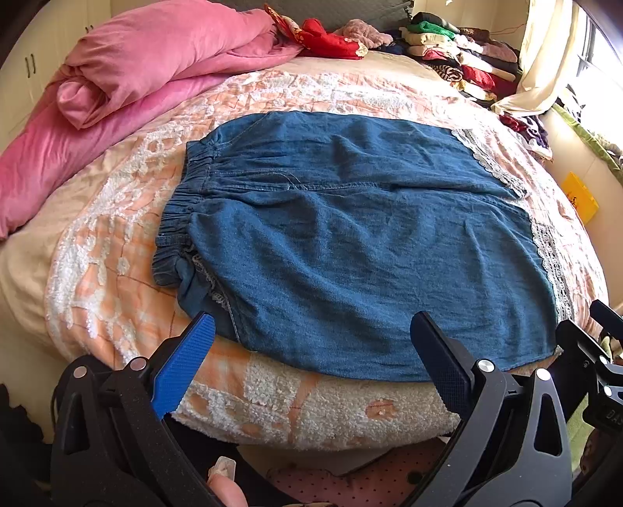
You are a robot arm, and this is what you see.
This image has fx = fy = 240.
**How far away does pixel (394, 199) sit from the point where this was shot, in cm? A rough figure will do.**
Looks like 22 cm.

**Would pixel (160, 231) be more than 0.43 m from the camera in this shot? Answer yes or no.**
no

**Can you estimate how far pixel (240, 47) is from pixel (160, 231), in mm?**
My estimate is 721 mm.

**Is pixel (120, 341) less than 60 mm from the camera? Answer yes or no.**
no

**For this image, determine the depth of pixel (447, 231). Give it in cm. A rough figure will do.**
Close to 22 cm.

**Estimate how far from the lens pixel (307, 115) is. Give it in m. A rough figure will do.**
About 0.32 m from the camera.

